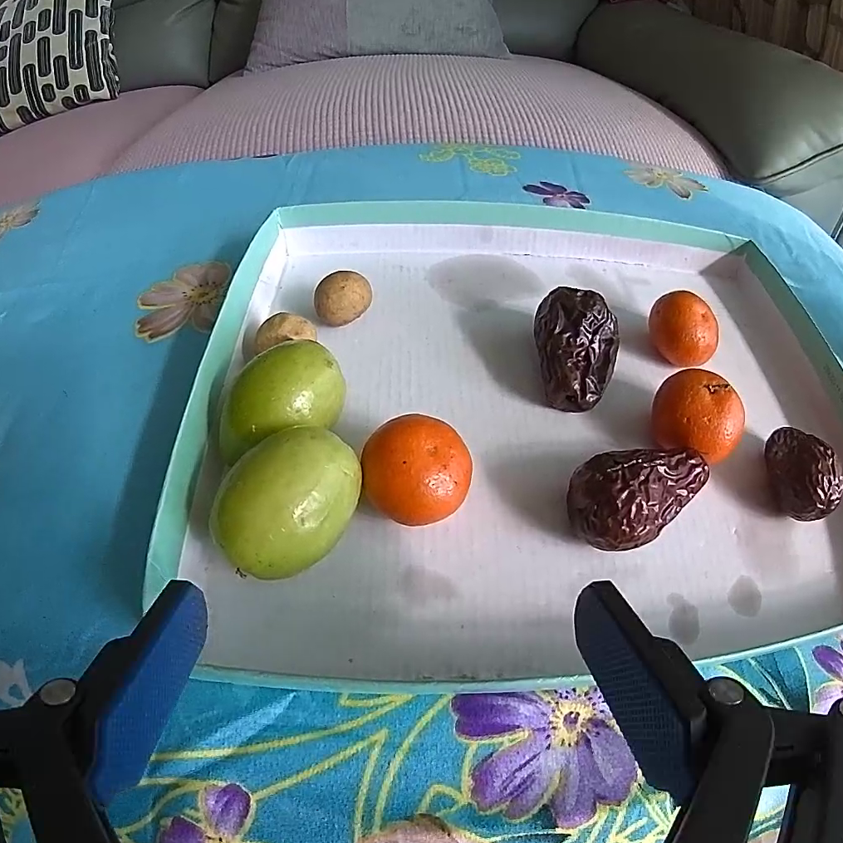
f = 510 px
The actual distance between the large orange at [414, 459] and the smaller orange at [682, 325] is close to 141 millimeters.
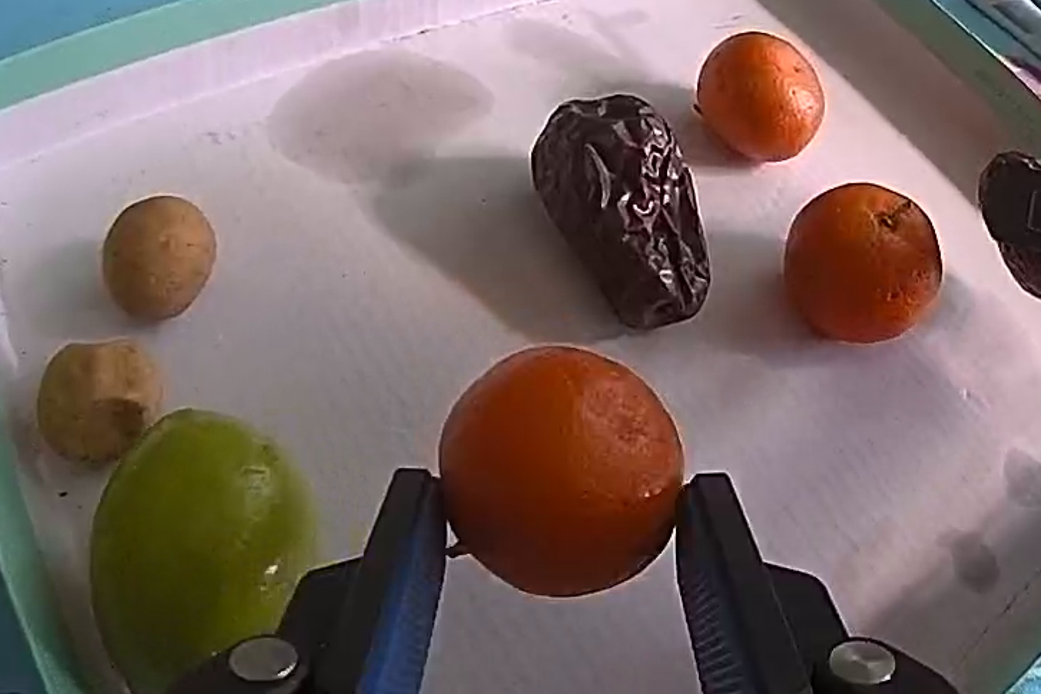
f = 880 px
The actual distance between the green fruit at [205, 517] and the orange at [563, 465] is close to 58 millimeters.
